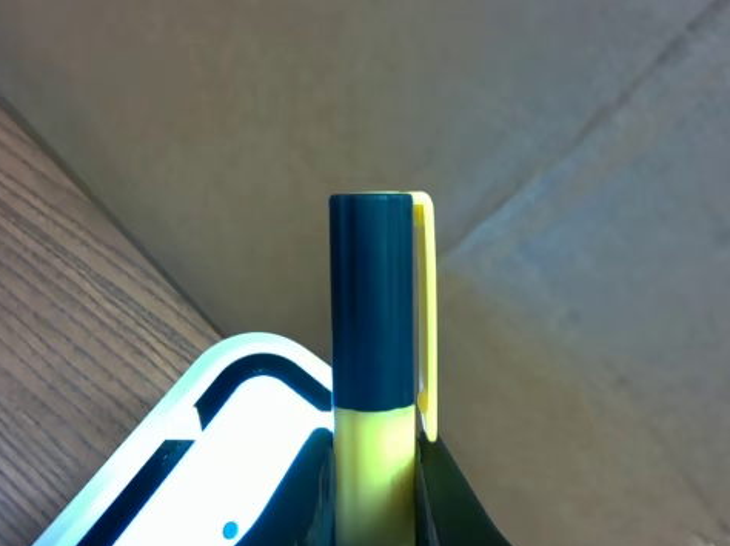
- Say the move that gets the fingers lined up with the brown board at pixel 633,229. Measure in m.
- Right: 0.074 m, then up: 0.021 m
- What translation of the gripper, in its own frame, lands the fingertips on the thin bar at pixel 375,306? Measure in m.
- Left: 0.001 m, then up: 0.035 m, then back: 0.005 m
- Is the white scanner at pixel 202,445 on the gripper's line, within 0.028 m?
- No
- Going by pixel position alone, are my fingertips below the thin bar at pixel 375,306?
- Yes
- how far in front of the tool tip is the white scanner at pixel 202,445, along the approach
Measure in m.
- 0.024 m
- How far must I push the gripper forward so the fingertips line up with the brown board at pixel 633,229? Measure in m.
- 0.069 m
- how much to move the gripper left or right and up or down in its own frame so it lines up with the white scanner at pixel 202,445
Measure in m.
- Left: 0.045 m, then down: 0.021 m
